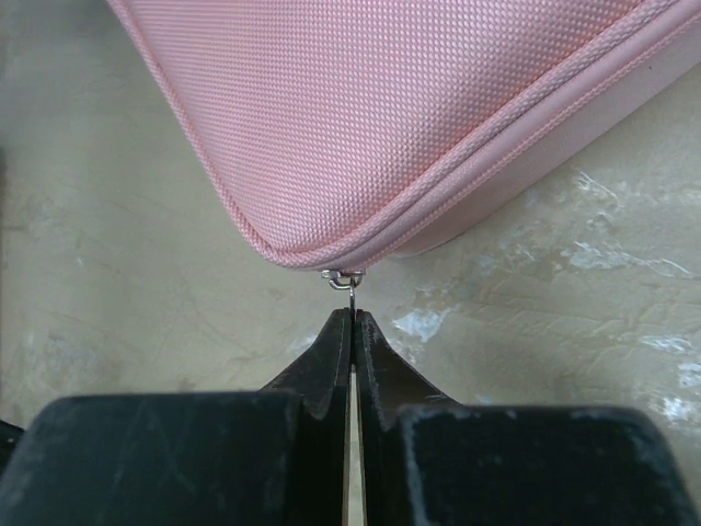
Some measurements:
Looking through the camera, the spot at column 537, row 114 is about 101 mm away.
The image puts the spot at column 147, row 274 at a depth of 288 mm.
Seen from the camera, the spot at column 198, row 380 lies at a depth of 272 mm.
